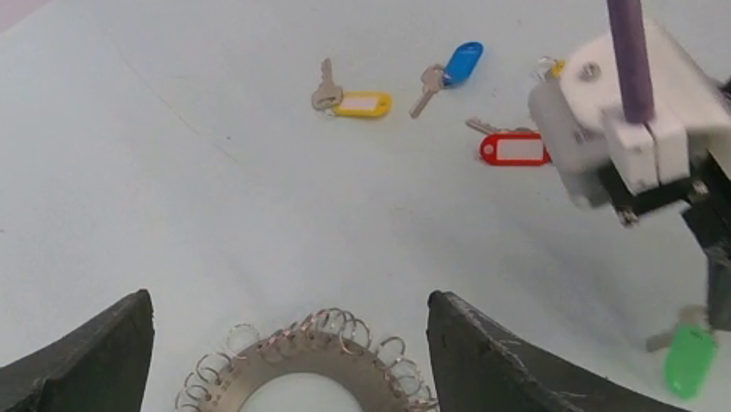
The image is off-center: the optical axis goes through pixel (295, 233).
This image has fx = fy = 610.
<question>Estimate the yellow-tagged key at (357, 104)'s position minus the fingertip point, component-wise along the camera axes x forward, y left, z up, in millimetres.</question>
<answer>(319, -50, 116)</answer>
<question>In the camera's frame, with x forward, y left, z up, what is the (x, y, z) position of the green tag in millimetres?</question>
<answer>(310, -205, -57)</answer>
